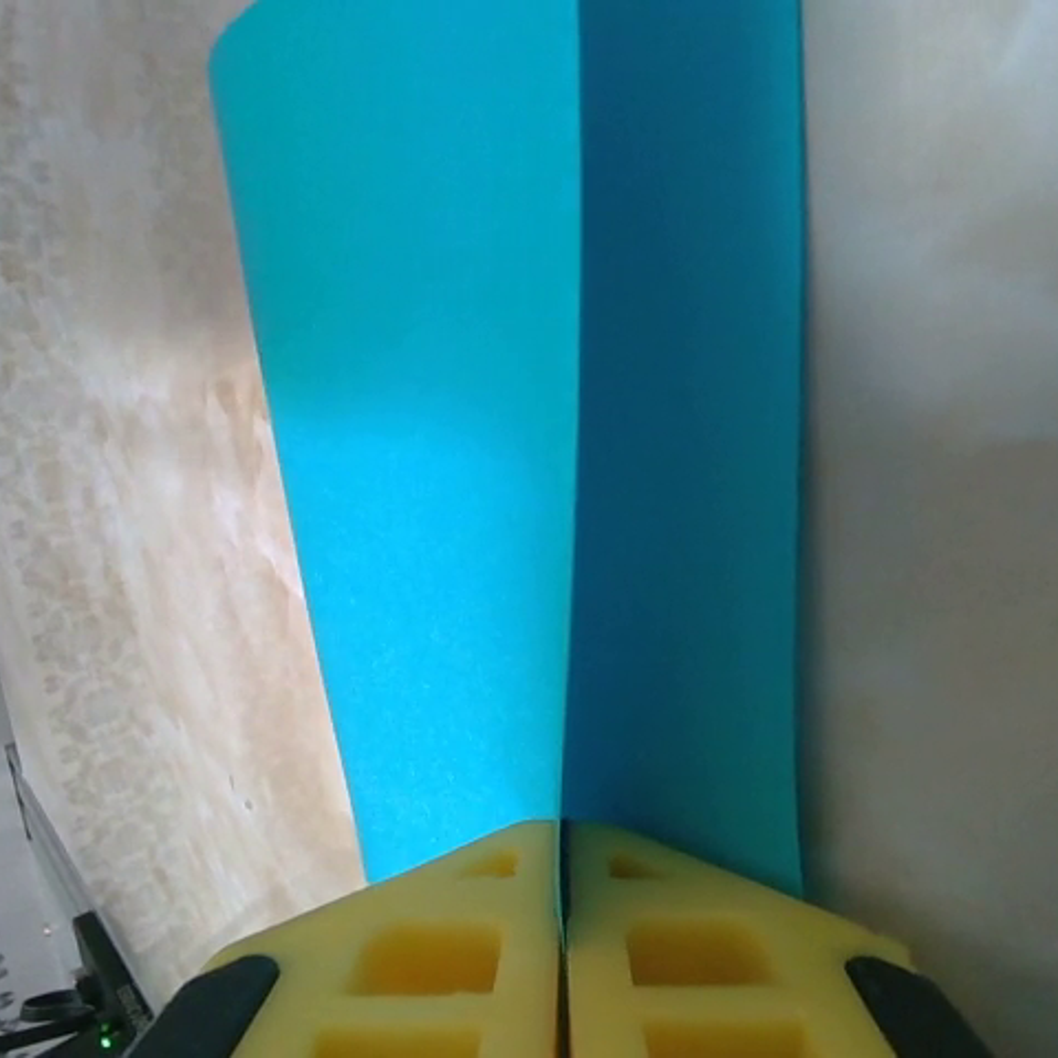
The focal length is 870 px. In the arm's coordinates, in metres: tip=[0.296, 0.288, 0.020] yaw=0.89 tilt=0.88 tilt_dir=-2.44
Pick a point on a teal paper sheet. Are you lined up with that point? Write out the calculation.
Teal paper sheet: pixel (521, 214)
Spot straight below the gripper: (631, 830)
Error right in the image ≈ -0.014 m
Error up in the image ≈ 0.068 m
Image right, in the arm's axes = (cos(yaw), sin(yaw)) = (cos(0.89), sin(0.89)) = (0.629, 0.777)
Image up, in the arm's axes = (-sin(yaw), cos(yaw)) = (-0.777, 0.629)
Move = error right × image right + error up × image up = -0.014 × (0.629, 0.777) + 0.068 × (-0.777, 0.629) = (-0.062, 0.032) m
Goal = tip + move = (0.296, 0.288) + (-0.062, 0.032) = (0.234, 0.320) m
Distance to move = √((-0.062)² + 0.032²) = 0.070 m
Lined up (within 0.02 m)? 0.070 ≥ 0.02, so no
